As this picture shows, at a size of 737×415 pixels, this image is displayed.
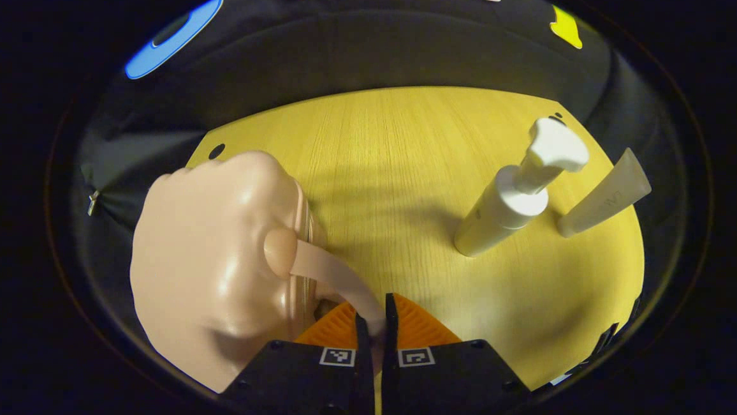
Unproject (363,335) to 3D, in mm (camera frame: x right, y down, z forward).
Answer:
(-4, 70, 82)

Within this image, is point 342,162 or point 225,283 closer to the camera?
point 225,283

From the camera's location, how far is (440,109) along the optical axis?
35.5cm

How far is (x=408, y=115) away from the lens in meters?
0.359

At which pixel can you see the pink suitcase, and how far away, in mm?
[217, 258], 88 mm

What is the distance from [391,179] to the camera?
298mm

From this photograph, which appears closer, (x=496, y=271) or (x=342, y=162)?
(x=496, y=271)

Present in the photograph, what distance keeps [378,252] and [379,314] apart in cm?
14.5

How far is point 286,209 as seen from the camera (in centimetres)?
13.3

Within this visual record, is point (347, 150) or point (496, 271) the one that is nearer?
point (496, 271)

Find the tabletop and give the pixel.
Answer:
(386, 161)

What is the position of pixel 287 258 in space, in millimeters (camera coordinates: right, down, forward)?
(-45, 32, 105)

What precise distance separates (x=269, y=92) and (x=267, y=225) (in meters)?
0.447

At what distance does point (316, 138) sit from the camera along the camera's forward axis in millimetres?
371

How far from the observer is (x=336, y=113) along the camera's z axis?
1.299ft

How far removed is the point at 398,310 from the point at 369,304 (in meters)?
0.020

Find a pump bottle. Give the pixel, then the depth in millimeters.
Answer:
(512,193), 106 millimeters

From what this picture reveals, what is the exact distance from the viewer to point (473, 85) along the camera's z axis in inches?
14.35

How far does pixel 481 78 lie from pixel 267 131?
52.3 centimetres

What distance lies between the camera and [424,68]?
0.330m
